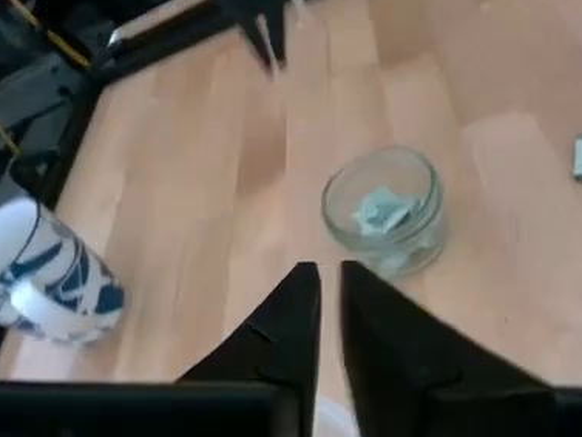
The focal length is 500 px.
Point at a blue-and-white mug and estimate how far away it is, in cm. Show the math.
Pixel: (28, 277)
Edge pixels: (2, 324), (77, 238)
Size in the image = sqrt((77 - 2)**2 + (324 - 238)**2) = 114 px
Real size ~ 7.6 cm
Distance from the camera = focal length * real size / size in the image = 500 * 7.6 / 114 = 33.3 cm
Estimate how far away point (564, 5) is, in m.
0.390
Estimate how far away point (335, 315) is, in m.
0.314
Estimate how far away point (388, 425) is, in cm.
7.3
